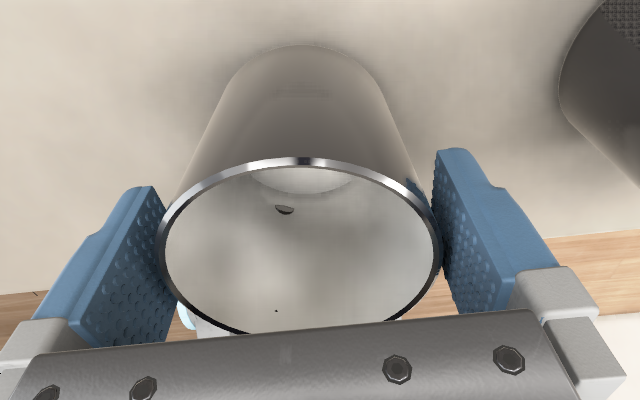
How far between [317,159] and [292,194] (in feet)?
0.389

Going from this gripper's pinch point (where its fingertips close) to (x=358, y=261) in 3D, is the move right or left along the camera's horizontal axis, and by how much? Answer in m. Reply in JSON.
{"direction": "right", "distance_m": 0.024}

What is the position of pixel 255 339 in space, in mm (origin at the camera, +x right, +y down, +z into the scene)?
(-12, 26, 66)

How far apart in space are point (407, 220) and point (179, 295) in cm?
8.5

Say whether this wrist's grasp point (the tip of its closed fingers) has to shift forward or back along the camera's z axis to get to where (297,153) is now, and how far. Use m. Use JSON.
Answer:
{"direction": "back", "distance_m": 0.046}

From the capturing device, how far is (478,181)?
0.100 meters

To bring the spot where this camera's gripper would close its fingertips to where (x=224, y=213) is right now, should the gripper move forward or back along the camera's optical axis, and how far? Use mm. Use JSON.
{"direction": "forward", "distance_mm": 29}

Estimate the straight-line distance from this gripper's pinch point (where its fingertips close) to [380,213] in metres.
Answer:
0.047

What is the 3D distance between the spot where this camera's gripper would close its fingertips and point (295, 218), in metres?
0.058

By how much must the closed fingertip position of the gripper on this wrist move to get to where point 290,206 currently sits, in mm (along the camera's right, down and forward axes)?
(-9, 0, 63)

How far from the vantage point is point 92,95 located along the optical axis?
16.9 cm

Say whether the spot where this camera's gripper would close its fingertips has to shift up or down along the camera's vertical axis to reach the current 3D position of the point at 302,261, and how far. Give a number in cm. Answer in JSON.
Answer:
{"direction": "down", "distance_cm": 2.6}

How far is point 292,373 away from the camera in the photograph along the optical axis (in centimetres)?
6.0

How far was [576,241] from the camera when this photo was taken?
135.9 cm

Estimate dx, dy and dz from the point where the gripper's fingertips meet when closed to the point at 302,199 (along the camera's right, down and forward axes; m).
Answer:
(-0.003, -0.004, 0.069)

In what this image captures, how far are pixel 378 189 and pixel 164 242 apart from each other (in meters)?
0.102

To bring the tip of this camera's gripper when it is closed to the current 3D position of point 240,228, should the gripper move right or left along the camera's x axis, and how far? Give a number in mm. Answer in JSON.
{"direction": "left", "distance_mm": 29}

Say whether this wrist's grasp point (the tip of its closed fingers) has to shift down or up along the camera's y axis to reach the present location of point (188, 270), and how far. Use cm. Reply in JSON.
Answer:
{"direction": "down", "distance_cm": 2.1}

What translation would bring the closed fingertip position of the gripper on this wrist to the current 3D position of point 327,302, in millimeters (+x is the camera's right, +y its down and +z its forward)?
(10, 40, 19)

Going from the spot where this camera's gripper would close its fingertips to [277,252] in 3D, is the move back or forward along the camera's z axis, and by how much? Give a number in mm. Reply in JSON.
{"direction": "forward", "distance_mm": 38}
